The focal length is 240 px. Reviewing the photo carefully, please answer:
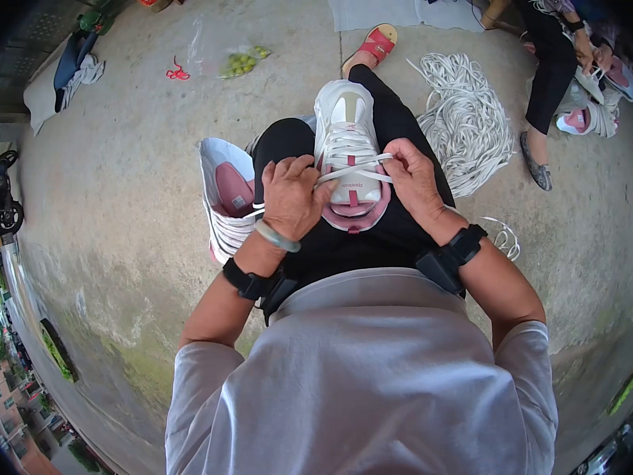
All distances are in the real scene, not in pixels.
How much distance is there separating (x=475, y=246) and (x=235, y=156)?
1.787ft

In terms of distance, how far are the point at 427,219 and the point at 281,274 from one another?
204 mm

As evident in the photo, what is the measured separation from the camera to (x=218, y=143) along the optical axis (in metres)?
0.525

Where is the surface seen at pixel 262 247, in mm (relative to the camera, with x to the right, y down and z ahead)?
(-64, 12, 288)

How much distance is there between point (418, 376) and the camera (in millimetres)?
164

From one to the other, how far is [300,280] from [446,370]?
229 millimetres

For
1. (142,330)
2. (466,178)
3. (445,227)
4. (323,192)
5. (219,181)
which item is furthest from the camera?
(142,330)

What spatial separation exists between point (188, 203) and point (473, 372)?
981mm

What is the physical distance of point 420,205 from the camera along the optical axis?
279 mm

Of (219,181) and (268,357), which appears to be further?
(219,181)

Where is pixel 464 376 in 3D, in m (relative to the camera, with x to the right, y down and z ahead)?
(0.123, 0.114, 0.150)

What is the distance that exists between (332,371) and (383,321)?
6.9 centimetres

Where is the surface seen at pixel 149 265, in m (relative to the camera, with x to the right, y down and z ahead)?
(-0.798, 0.126, 0.957)

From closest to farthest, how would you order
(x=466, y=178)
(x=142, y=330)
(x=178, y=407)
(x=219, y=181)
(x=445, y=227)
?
(x=178, y=407)
(x=445, y=227)
(x=219, y=181)
(x=466, y=178)
(x=142, y=330)

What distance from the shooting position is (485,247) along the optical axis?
24.5cm

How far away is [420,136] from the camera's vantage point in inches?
15.50

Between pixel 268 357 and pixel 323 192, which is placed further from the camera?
pixel 323 192

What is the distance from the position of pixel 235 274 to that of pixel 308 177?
152mm

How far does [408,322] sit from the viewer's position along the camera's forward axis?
210 millimetres

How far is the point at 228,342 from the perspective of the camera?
0.291 m

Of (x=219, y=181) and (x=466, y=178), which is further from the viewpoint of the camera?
(x=466, y=178)

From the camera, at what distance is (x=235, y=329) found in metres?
0.295

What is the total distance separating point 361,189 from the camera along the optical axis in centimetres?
34.4
